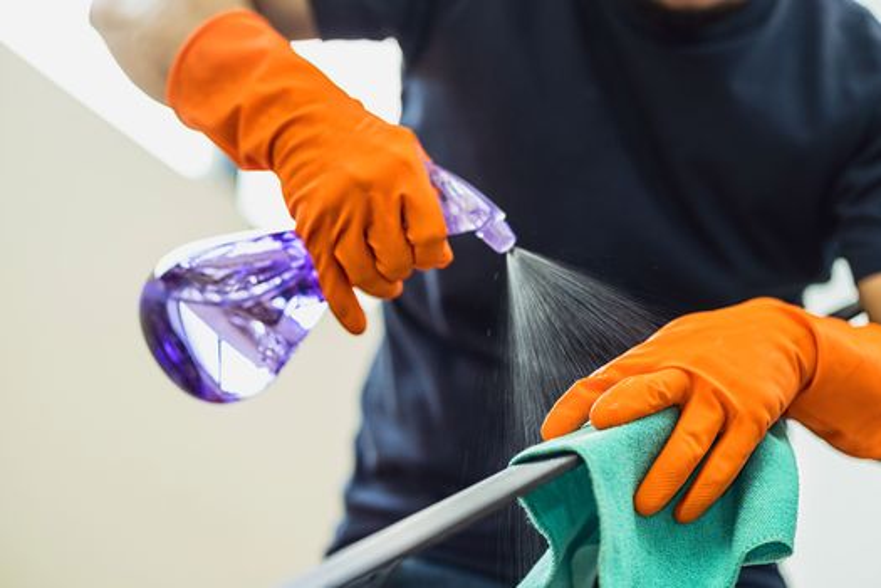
### Compute the depth of the orange rubber glove at 316,158 in camera coordinates. Answer in cm.
110.2 centimeters

### Compute the depth of the spray bottle at 262,298 in camera coordinates. Answer in cm.
114.3 centimeters

### Sanity check: how long is the spray bottle at 262,298 really? Answer in cm.
25.1 centimeters

### Across, is the spray bottle at 262,298 bigger than 20 centimeters?
no

### Next, the distance between the orange rubber glove at 316,158 and the spray bottle at 262,298. Answer in cm.
10.7 centimeters

